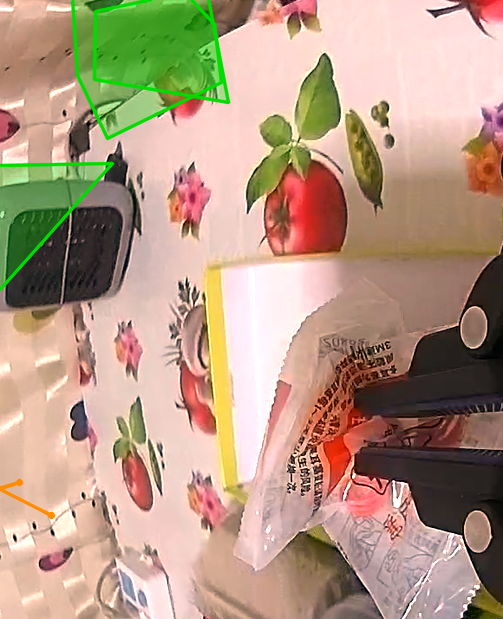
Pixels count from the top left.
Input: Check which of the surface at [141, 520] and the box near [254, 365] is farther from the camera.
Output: the surface at [141, 520]
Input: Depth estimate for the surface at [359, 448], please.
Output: 124 mm
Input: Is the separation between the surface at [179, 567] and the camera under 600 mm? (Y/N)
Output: Y
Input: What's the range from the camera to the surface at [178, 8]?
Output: 508 mm
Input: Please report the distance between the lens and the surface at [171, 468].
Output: 468 mm
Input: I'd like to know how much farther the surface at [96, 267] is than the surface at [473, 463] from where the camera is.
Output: 377 mm
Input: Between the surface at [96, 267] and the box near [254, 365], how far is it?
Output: 190 mm
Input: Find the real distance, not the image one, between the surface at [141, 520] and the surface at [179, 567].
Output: 76 mm
